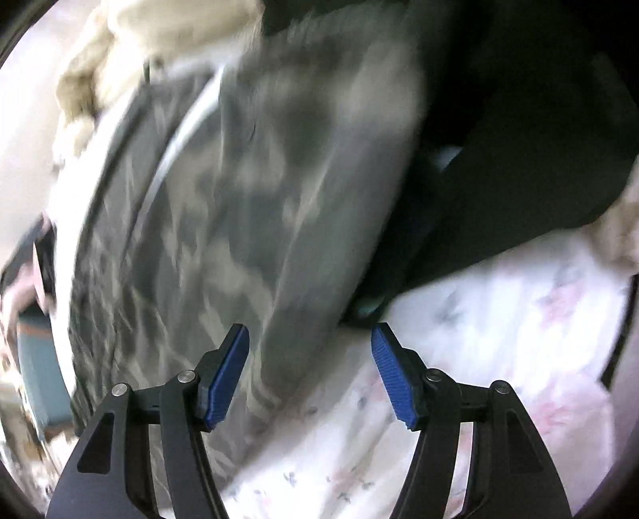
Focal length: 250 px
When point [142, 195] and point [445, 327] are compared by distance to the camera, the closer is point [445, 327].
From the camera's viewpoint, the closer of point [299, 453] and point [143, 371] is point [299, 453].
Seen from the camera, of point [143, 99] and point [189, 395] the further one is point [143, 99].
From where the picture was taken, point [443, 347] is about 4.8 inches away.
